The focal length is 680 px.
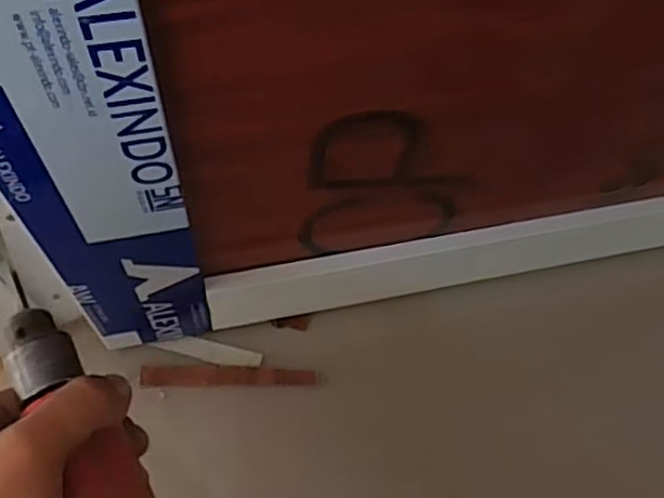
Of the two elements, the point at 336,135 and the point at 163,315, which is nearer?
the point at 336,135

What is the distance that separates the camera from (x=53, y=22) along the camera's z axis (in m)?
0.226

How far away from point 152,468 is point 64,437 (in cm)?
44.2

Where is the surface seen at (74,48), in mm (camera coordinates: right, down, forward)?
(-92, -72, 238)

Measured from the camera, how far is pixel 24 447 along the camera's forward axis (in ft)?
0.869

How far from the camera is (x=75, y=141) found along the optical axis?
0.937 ft

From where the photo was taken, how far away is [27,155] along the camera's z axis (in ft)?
0.942

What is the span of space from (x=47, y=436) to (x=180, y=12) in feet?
0.576

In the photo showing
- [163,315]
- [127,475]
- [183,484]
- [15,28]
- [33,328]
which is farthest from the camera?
[183,484]

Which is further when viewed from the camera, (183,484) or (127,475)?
(183,484)

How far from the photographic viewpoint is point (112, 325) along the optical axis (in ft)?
1.580

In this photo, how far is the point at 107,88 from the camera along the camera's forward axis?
0.260 m

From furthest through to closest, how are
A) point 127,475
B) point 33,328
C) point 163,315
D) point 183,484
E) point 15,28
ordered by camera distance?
point 183,484
point 163,315
point 33,328
point 127,475
point 15,28

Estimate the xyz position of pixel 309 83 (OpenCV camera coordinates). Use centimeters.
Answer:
(-1.1, -7.8, 32.0)

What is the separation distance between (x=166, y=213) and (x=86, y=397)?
11.1cm

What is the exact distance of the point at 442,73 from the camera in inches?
12.91

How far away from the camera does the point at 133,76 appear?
25.9 centimetres

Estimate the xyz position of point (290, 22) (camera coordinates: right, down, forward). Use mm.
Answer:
(-17, -94, 281)

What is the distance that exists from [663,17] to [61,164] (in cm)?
28.7

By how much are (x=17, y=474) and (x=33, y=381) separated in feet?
0.206

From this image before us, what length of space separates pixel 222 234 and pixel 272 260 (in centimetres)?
5.1

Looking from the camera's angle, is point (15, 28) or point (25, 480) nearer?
point (15, 28)

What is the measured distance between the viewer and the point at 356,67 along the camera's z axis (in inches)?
12.42
